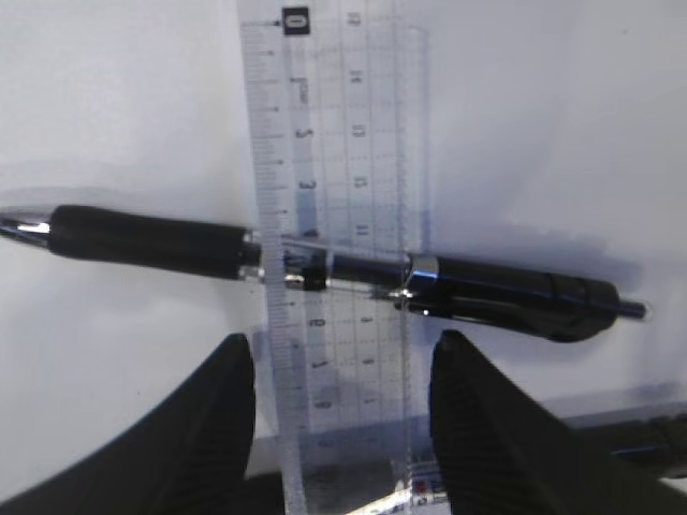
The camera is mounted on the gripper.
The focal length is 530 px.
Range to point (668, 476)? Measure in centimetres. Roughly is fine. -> About 14 cm from the camera.
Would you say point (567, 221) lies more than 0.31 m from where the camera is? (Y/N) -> N
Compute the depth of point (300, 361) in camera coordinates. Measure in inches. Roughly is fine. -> Estimated at 5 in.
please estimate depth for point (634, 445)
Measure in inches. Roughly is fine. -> I'd say 5 in.
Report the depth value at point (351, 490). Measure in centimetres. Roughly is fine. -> Roughly 13 cm from the viewpoint.
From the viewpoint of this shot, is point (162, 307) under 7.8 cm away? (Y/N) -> N
